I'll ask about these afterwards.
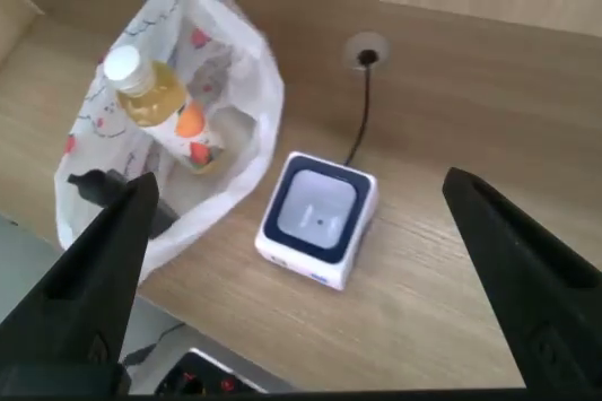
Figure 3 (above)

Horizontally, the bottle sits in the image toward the left.
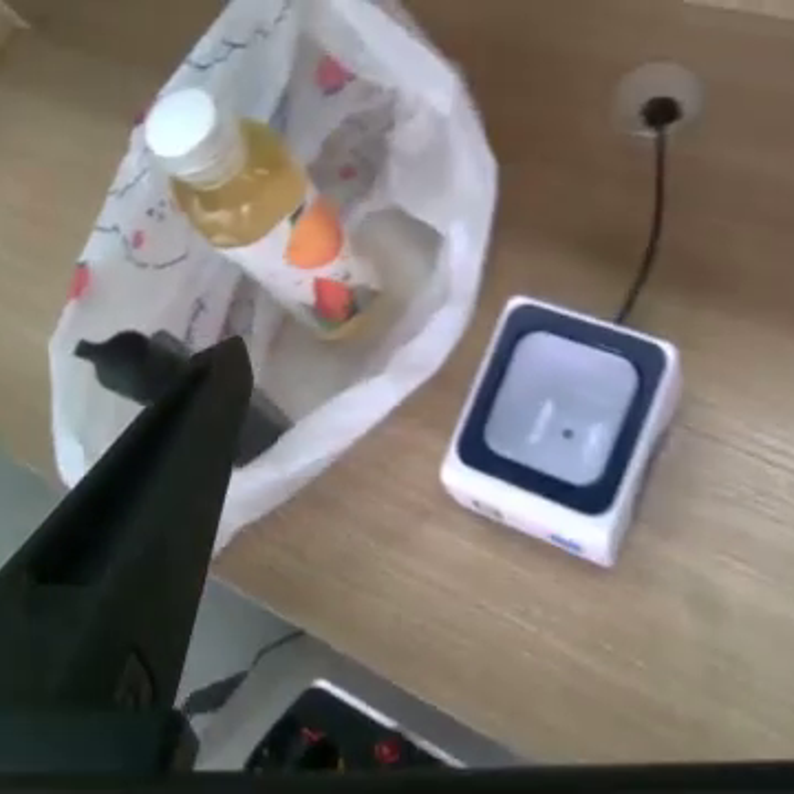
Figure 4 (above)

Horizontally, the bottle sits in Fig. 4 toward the left.
